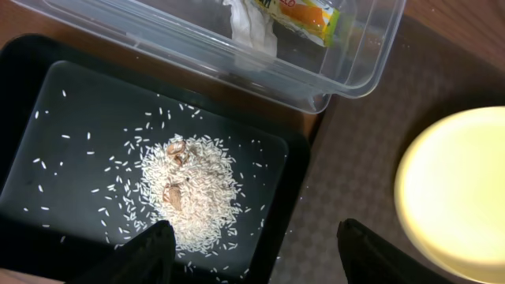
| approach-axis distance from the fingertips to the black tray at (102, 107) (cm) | 17 |
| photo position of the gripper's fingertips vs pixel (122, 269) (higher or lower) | higher |
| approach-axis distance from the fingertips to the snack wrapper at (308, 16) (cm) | 22 |
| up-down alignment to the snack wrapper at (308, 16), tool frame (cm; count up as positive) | +7 |
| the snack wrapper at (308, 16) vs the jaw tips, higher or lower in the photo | higher |
